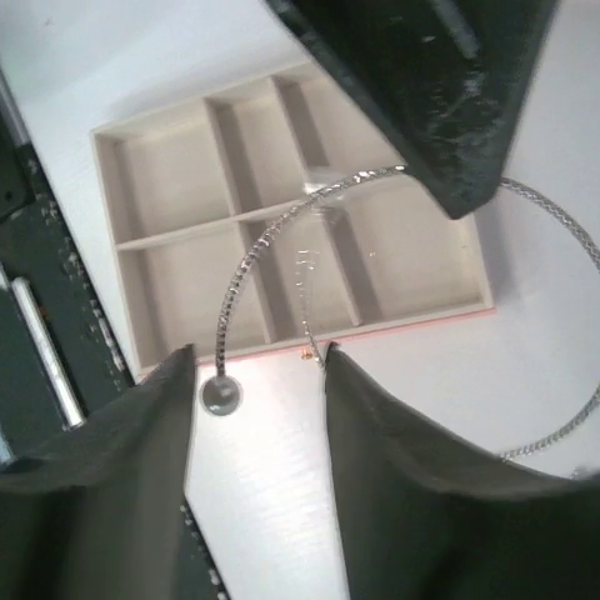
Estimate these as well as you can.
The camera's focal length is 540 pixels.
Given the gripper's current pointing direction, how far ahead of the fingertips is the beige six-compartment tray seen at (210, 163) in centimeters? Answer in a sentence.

It's 21.3 centimetres.

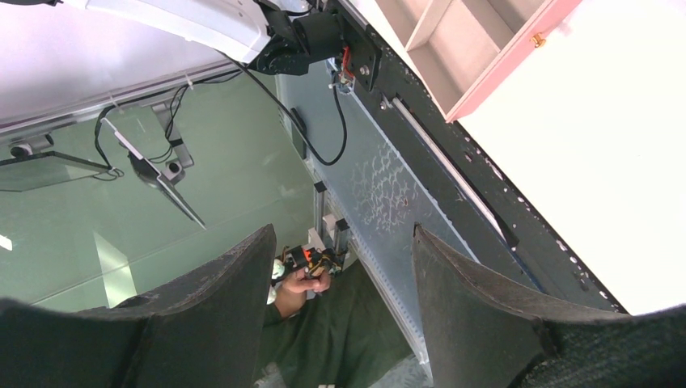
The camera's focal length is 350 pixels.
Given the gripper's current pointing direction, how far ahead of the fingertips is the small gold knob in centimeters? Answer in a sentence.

It's 14.8 centimetres.

